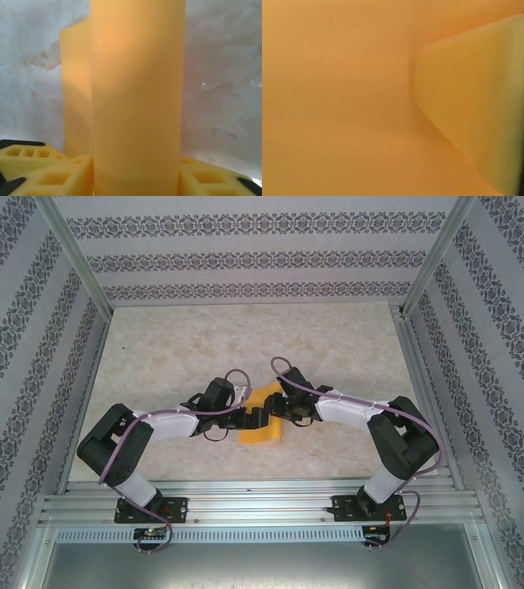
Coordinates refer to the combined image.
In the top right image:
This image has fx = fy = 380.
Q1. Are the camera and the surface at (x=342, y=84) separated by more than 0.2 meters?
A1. No

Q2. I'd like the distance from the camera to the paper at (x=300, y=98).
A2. Around 0.111 meters

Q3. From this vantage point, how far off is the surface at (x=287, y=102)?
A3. Around 0.109 meters

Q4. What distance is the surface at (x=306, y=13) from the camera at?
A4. Around 0.115 meters

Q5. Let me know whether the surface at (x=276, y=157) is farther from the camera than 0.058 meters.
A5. Yes

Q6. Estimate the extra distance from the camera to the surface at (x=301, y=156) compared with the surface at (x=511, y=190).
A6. Around 0.037 meters

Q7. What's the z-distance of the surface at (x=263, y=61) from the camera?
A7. Around 0.106 meters

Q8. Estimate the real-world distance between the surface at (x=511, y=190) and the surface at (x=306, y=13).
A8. Around 0.078 meters

